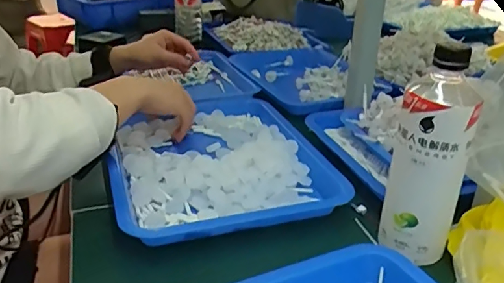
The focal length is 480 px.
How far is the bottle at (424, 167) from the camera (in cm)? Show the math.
Endpoints: (460, 44), (405, 256)
Physical size ~ 20.5 cm
Size in pixels = sqrt((460 - 405)**2 + (256 - 44)**2) = 219 px
Depth = focal length * physical size / size in pixels = 480 * 20.5 / 219 = 44.9 cm
